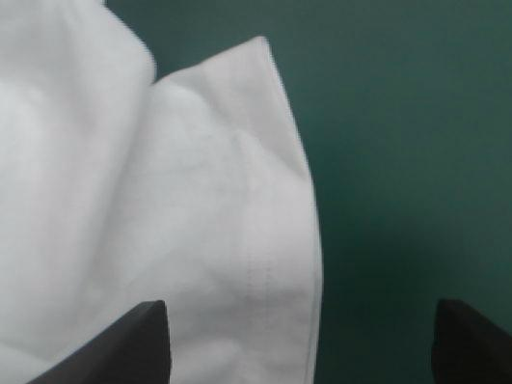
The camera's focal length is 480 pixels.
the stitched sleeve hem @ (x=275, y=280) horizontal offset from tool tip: Left by 7 mm
